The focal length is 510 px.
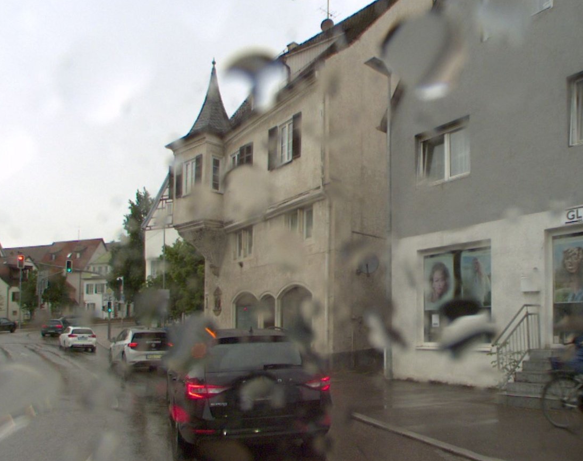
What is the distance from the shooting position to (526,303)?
33.4 ft

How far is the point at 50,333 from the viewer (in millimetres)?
42834

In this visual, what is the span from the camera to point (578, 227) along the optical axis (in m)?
9.76

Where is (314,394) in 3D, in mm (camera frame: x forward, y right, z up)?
(5313, 253, -1724)

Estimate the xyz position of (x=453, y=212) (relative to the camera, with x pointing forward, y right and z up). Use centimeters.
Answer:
(1208, 383, 40)

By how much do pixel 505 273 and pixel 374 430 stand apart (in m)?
5.54

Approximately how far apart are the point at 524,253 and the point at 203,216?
45.2 ft

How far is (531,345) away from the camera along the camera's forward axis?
32.4 ft

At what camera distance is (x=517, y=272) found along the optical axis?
10.5m

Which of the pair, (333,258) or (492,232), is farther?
(333,258)

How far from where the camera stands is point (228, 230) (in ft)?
71.9

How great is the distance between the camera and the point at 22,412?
9.52m

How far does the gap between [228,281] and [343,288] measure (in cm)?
735

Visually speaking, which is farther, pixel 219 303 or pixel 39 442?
pixel 219 303

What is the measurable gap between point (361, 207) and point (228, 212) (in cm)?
682

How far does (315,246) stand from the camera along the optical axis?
16640 mm

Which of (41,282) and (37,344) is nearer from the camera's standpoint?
(37,344)

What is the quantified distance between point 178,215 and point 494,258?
1508 centimetres

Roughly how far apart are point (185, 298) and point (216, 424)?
1124 inches

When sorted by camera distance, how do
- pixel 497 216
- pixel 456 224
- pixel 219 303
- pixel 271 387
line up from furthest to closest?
pixel 219 303 → pixel 456 224 → pixel 497 216 → pixel 271 387

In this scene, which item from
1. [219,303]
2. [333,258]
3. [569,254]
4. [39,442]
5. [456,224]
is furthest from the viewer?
[219,303]

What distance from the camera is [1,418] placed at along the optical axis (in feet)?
29.3

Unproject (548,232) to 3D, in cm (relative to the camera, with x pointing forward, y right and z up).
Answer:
(1020, 522, -2)
